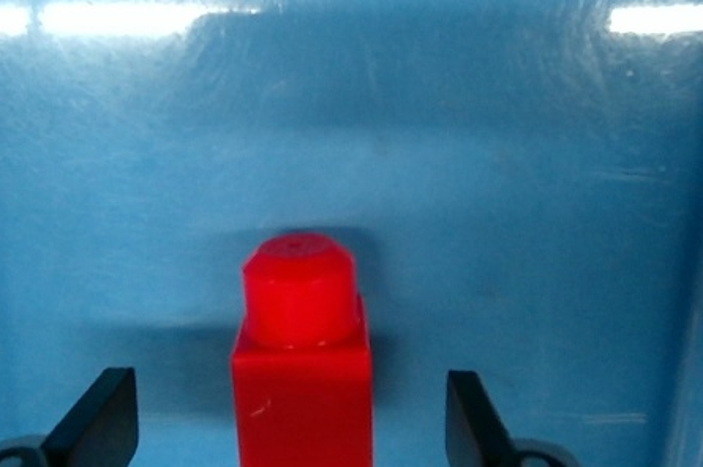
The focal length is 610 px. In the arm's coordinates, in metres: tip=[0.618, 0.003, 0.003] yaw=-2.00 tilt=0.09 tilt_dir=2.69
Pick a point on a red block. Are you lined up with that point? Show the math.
Red block: at (300, 392)
Spot straight below the gripper: (290, 414)
Offset right in the picture: about 0.004 m
Offset up in the picture: about 0.020 m
Picture right, in the arm's axes = (cos(yaw), sin(yaw)) = (cos(-2.00), sin(-2.00)) = (-0.416, -0.909)
Picture up, in the arm's axes = (-sin(yaw), cos(yaw)) = (0.909, -0.416)
Move = offset right * picture right + offset up * picture up = 0.004 * (-0.416, -0.909) + 0.020 * (0.909, -0.416) = (0.017, -0.012) m
New position = tip + move = (0.618, 0.003) + (0.017, -0.012) = (0.635, -0.009) m
Length of the move = sqrt(0.017^2 + (-0.012)^2) = 0.021 m
Lined up (within 0.02 m)? 0.021 >= 0.02, so no
